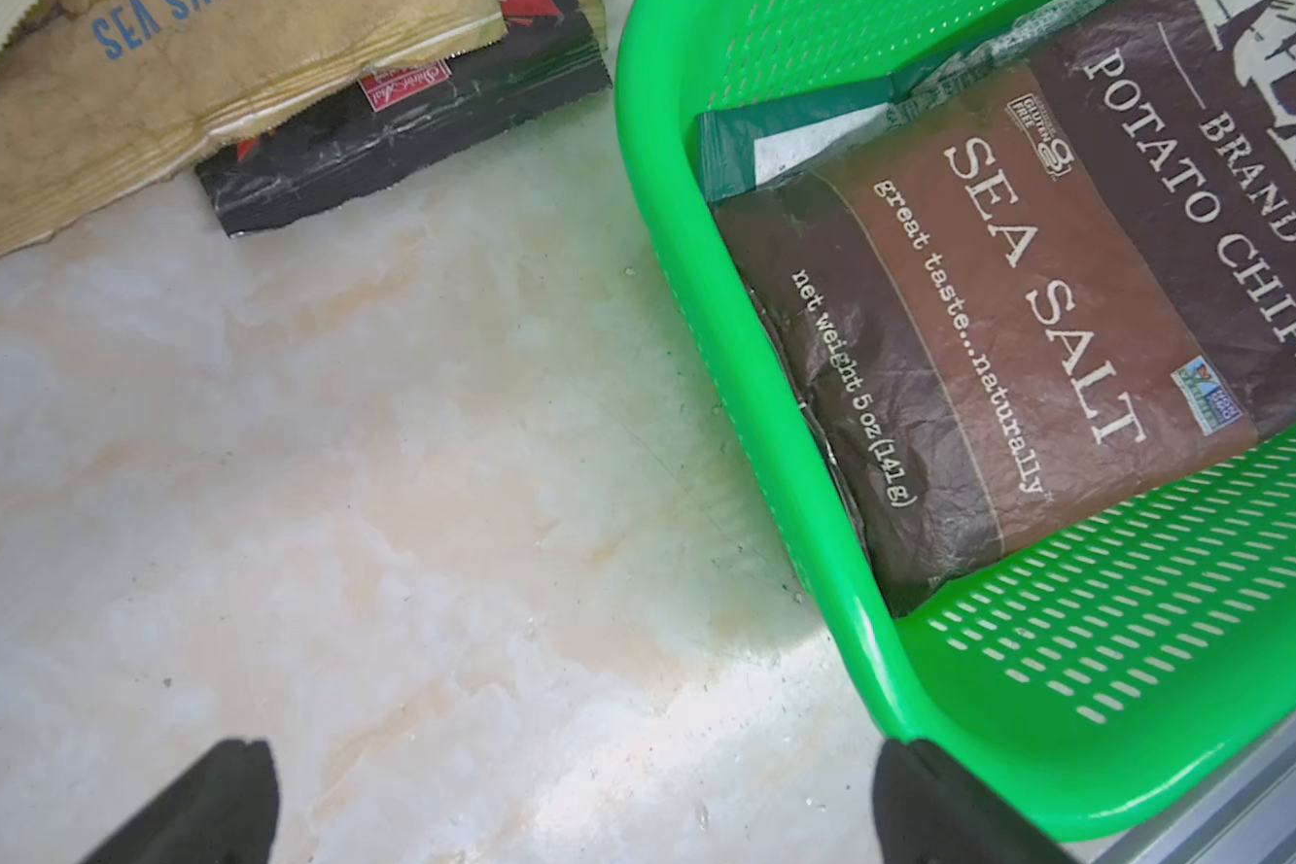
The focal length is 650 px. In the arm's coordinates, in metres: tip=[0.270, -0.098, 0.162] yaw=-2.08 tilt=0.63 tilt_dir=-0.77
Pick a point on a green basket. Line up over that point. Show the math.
Green basket: at (1119, 655)
Spot straight below the gripper: (481, 591)
Offset right in the picture ≈ 0.199 m
Offset up in the picture ≈ -0.015 m
Picture right, in the arm's axes = (cos(yaw), sin(yaw)) = (cos(-2.08), sin(-2.08)) = (-0.487, -0.873)
Picture up, in the arm's axes = (-sin(yaw), cos(yaw)) = (0.873, -0.487)
Move = offset right × picture right + offset up × picture up = 0.199 × (-0.487, -0.873) + (-0.015) × (0.873, -0.487) = (-0.110, -0.166) m
New position = tip + move = (0.270, -0.098) + (-0.110, -0.166) = (0.160, -0.264) m
Length of the move = √((-0.110)² + (-0.166)²) = 0.199 m
Lined up before the move (within 0.02 m)? 0.199 ≥ 0.02, so no
